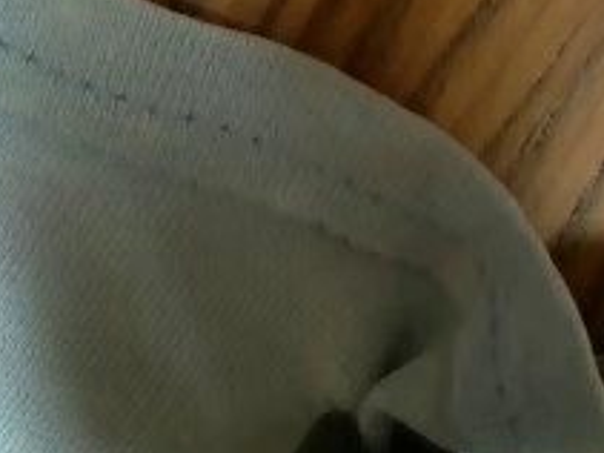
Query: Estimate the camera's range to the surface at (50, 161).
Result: 9.0 cm
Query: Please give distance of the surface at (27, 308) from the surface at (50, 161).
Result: 1.6 cm
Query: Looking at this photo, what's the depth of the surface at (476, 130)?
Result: 8.5 cm
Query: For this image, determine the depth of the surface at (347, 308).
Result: 9.3 cm
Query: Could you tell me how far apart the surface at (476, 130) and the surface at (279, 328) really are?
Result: 2.8 cm
